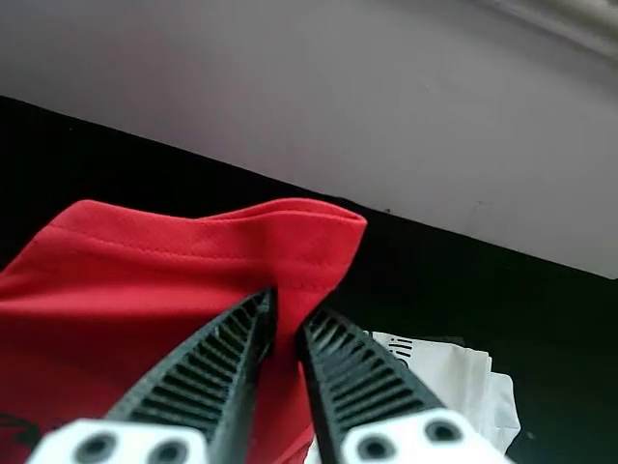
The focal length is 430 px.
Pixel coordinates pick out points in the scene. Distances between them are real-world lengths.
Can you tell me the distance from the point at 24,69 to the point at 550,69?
46.3cm

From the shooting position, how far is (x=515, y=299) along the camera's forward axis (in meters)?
0.468

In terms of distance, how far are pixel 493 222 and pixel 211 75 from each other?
1.100 feet

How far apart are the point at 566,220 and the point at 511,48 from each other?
0.733 ft

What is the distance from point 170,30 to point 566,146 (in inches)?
14.24

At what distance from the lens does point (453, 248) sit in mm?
482

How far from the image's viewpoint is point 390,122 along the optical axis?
405 mm

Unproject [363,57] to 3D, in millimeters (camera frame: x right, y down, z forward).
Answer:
(36, -143, 358)

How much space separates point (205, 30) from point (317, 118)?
0.395ft

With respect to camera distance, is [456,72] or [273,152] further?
[273,152]

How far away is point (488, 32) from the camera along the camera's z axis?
1.086ft

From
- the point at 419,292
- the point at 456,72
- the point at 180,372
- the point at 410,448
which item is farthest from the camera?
the point at 419,292

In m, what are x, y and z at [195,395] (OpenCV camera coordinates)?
(-0.025, 0.033, 0.088)

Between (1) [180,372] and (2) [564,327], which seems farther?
(2) [564,327]

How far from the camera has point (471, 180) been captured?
0.448 meters

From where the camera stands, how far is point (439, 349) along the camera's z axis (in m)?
0.355

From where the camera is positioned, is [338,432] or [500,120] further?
[500,120]

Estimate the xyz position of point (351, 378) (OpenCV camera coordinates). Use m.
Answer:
(0.007, 0.032, 0.095)

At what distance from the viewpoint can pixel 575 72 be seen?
1.136 ft

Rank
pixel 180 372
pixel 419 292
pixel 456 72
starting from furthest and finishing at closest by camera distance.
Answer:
pixel 419 292 > pixel 456 72 > pixel 180 372

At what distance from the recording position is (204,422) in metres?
0.082

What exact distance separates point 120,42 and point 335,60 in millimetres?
185

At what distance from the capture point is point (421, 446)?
7.4 cm
